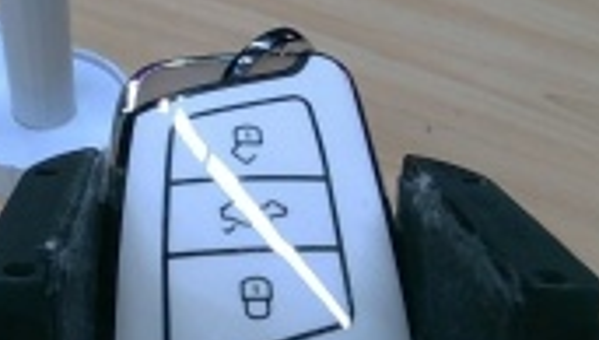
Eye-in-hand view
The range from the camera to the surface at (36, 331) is 0.07 m.
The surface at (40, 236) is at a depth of 0.08 m.
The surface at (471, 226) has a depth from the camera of 0.09 m.
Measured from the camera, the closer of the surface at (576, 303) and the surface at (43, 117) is the surface at (576, 303).
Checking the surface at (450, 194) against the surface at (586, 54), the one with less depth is the surface at (450, 194).
